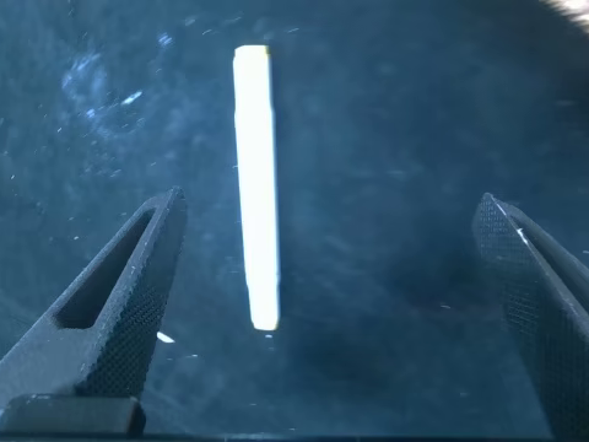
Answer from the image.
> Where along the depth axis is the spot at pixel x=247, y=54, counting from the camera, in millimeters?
It's about 189 millimeters away.
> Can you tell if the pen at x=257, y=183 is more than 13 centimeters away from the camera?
yep
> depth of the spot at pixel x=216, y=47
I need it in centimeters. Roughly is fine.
It's about 20 centimeters away.
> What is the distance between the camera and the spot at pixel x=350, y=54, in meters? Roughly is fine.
0.19 meters from the camera.
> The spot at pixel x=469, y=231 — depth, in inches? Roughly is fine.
I'd say 8 inches.
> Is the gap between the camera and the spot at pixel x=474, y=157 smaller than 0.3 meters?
yep
